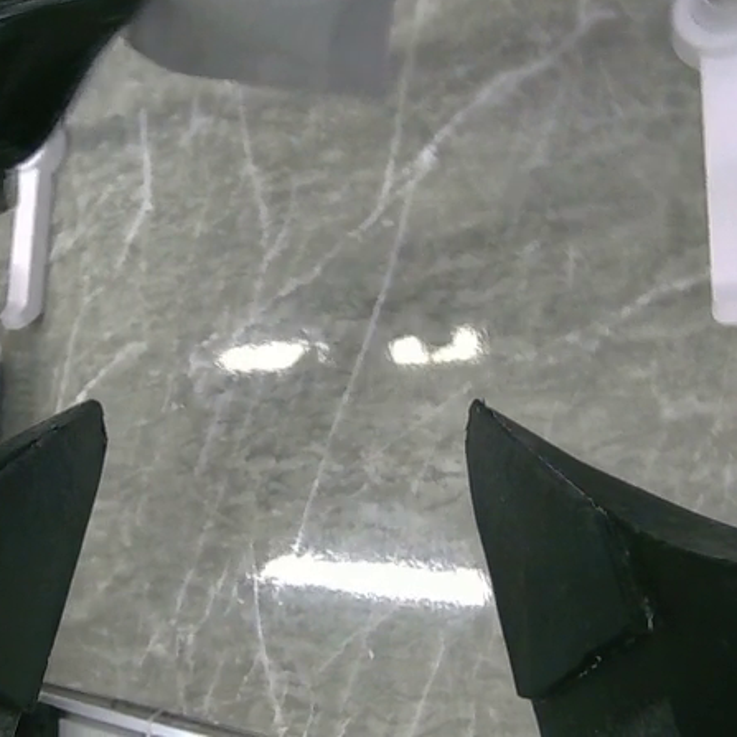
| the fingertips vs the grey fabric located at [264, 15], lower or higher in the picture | lower |
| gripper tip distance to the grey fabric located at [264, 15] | 0.164 meters |
